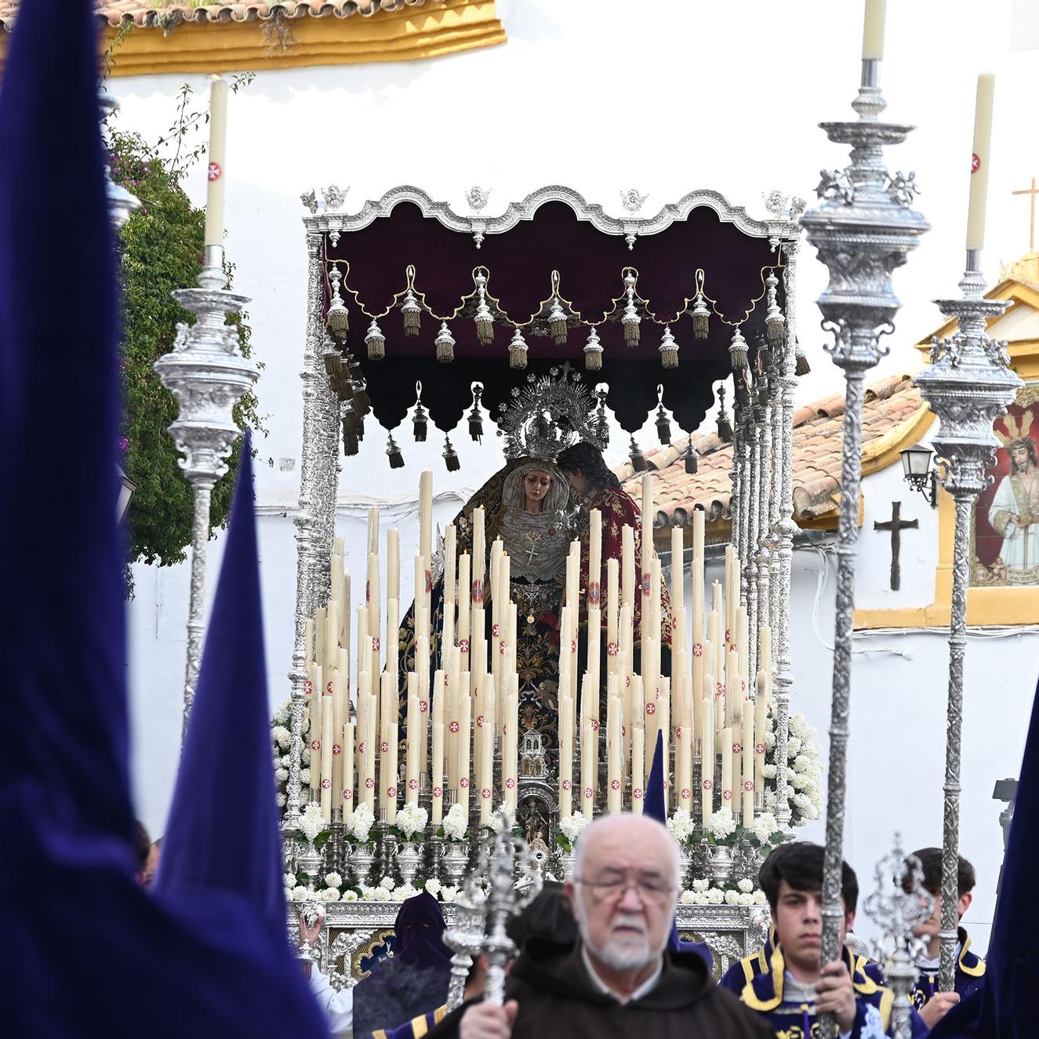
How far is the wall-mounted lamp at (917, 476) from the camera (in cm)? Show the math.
Endpoints: (919, 444), (929, 506)
Actual size ≈ 34.4 cm
Size in the image = √((929 − 919)² + (506 − 444)²) = 63 px
Focal length ≈ 4260 px
Distance = focal length × actual size / size in the image = 4260 × 34.4 / 63 = 2326.1 cm
